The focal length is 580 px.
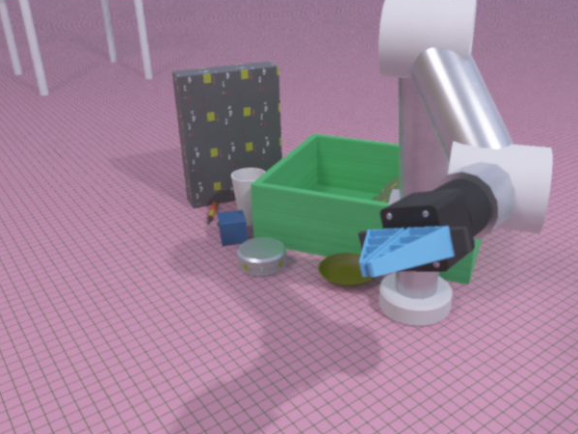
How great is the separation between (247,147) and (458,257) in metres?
0.82

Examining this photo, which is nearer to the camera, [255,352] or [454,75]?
[454,75]

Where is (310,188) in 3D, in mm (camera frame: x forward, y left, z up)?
(1293, -48, 63)

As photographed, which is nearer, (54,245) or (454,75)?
(454,75)

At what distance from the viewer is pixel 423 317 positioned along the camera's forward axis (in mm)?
849

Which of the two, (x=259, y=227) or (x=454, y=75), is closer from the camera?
(x=454, y=75)

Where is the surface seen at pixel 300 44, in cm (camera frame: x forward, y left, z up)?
(283.9, -5.4, 83.7)

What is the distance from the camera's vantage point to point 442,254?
0.43m

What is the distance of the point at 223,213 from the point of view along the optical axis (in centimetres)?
111.0

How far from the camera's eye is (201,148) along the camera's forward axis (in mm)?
1191

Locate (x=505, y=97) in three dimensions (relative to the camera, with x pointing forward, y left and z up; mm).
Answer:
(1948, -738, 407)

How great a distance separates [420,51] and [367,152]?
65.5 cm

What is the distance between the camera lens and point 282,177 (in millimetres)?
1142

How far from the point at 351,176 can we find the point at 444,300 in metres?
0.49

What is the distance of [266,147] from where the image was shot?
1247 millimetres

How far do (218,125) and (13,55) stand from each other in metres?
1.53

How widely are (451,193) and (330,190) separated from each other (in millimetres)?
841

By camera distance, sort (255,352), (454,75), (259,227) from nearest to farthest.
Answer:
(454,75)
(255,352)
(259,227)

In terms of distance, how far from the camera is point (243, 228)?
3.563ft

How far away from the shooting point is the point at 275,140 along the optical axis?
1.25 metres

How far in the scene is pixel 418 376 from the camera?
765mm

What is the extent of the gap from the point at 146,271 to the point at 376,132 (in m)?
0.87

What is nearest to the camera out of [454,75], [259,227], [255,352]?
[454,75]
